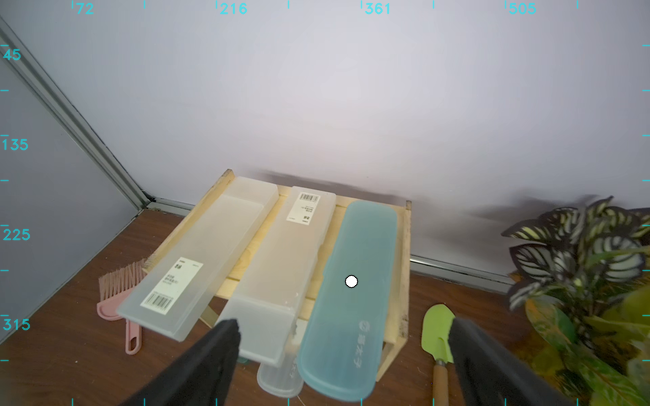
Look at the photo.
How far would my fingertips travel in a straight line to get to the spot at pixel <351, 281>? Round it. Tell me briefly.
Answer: Right now, the spot at pixel <351, 281> is 7 inches from the gripper tips.
